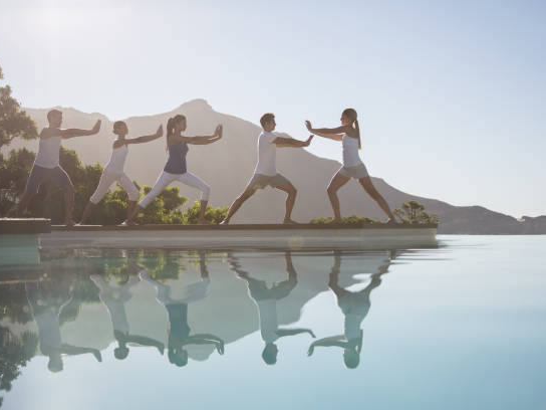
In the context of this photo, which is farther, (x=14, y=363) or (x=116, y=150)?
(x=116, y=150)

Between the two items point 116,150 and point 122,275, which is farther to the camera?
point 116,150

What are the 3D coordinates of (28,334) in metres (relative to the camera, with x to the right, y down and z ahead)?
(-1.35, 0.71, 2.80)

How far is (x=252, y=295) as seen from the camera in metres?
4.22

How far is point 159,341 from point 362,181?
11.4 metres

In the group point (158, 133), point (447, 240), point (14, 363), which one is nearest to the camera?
point (14, 363)

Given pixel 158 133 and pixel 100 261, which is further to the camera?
pixel 158 133

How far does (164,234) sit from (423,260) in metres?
8.93

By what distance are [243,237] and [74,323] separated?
12.1 meters

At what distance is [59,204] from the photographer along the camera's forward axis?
2988 centimetres

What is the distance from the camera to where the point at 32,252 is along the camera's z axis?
29.2ft

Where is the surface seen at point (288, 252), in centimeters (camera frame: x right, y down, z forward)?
(32, 97, 1022)

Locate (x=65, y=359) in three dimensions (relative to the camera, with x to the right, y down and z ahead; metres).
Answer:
(-0.94, 0.70, 2.29)

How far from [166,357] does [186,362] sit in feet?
0.41

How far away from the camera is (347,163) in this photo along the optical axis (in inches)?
528

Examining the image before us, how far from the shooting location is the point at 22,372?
6.83 feet

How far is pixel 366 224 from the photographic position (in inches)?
607

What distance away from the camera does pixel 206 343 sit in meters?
2.57

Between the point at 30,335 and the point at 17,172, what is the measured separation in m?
33.3

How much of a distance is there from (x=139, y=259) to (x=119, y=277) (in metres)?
2.95

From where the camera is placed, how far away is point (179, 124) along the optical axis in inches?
529

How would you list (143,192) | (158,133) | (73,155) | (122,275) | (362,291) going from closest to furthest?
(362,291), (122,275), (158,133), (73,155), (143,192)

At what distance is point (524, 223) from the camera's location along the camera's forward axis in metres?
69.4
